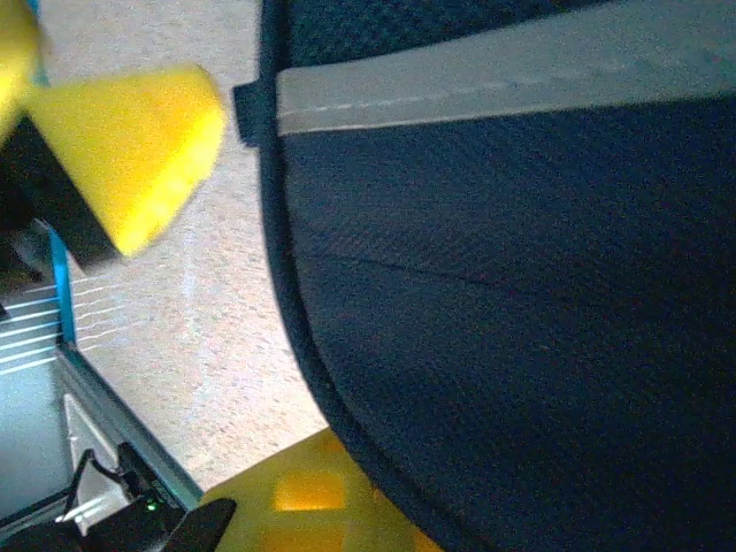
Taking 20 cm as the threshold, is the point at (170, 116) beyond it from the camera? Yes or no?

no

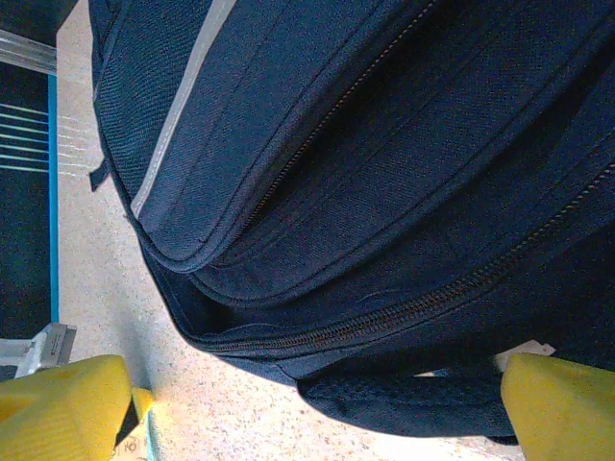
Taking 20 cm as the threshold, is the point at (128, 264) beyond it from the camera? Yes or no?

yes

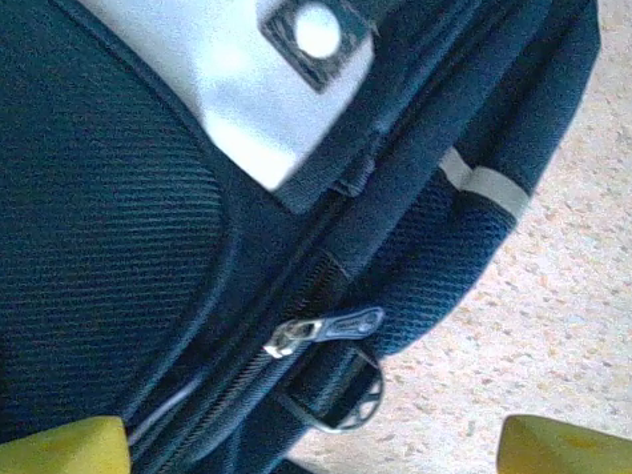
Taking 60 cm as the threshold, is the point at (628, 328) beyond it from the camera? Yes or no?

no

